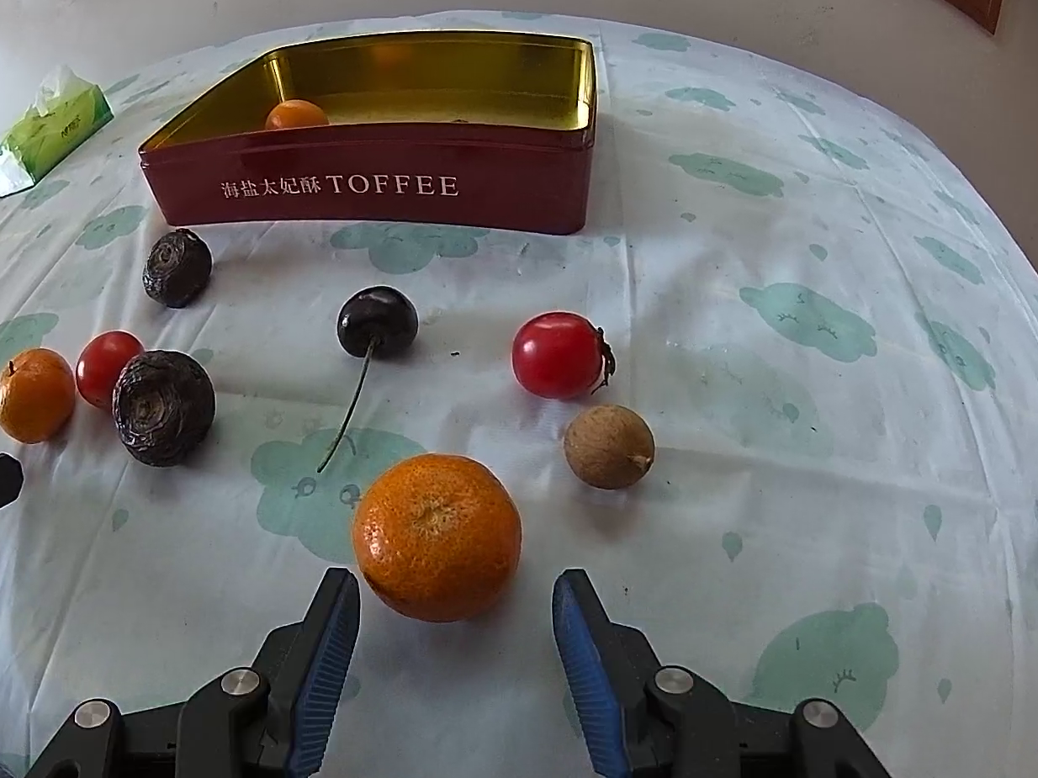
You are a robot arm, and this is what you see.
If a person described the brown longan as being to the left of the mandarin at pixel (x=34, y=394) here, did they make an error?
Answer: yes
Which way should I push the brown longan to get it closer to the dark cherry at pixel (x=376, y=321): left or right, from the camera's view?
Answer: left
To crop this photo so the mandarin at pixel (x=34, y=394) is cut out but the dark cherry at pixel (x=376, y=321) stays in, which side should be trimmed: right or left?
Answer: left
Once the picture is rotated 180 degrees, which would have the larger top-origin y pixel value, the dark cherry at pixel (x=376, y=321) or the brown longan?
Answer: the dark cherry
